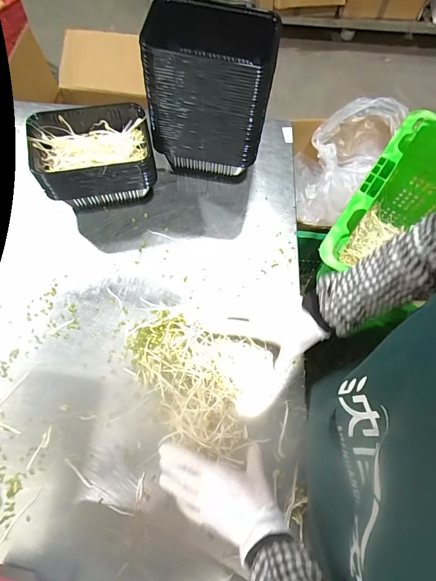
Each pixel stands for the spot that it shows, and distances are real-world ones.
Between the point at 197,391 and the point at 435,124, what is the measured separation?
674 millimetres

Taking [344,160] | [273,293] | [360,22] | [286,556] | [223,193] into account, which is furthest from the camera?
[360,22]

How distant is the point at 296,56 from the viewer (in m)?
2.179

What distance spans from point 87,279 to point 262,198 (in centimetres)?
35.3

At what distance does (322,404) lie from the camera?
1.713 ft

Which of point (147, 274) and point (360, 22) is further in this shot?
point (360, 22)

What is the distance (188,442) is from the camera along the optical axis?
1.608ft

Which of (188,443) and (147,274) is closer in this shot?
(188,443)

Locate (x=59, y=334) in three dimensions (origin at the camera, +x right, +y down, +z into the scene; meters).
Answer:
(-0.249, 0.069, 0.548)

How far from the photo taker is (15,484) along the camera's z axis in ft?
1.558

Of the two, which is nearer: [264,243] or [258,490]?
[258,490]

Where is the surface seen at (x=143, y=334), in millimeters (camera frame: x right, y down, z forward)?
(-117, 69, 549)

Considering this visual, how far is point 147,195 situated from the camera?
2.150ft

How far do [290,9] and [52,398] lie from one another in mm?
2475

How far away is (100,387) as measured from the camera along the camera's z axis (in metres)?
0.524

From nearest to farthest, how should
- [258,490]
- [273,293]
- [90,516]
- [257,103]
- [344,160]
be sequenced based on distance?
1. [258,490]
2. [90,516]
3. [257,103]
4. [273,293]
5. [344,160]

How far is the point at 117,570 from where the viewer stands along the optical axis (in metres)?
0.438

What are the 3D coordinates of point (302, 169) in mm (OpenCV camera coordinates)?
(278, -397, 1147)

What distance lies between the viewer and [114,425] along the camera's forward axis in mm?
507

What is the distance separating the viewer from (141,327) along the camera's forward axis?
21.85 inches

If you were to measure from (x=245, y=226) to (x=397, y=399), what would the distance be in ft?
1.474

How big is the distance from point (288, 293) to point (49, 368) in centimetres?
39.6

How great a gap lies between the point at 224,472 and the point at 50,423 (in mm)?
263
